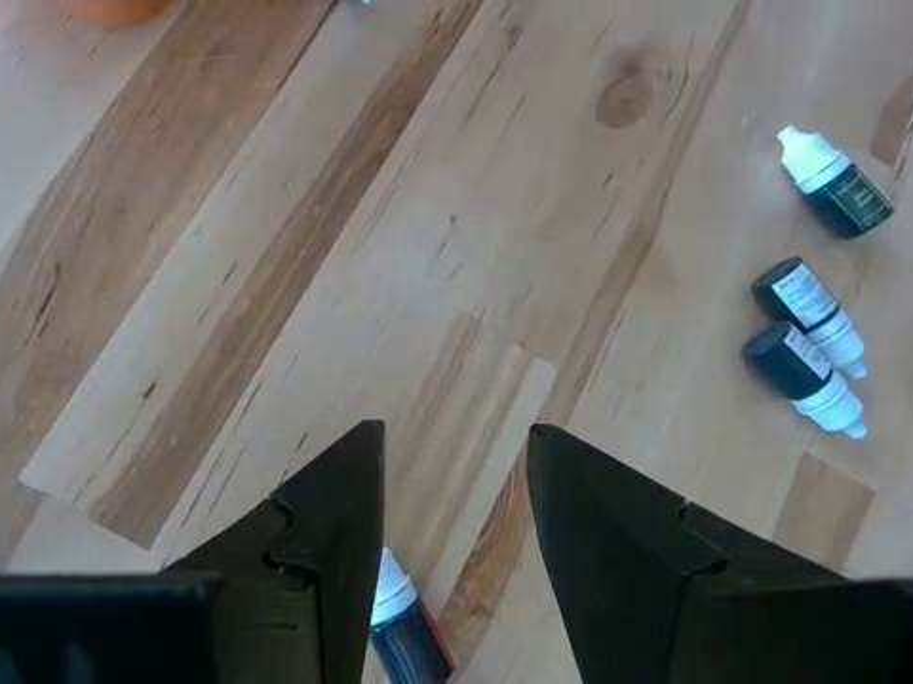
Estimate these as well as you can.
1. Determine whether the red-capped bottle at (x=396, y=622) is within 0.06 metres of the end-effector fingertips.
No.
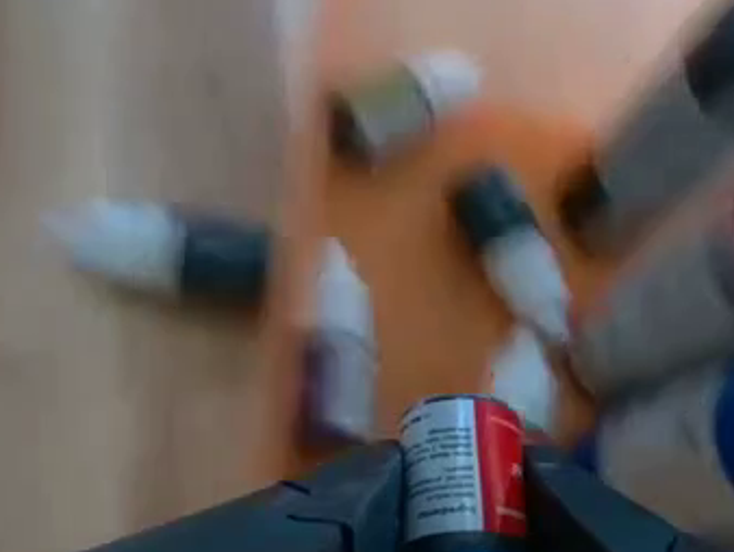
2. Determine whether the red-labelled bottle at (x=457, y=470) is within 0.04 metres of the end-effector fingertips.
Yes.
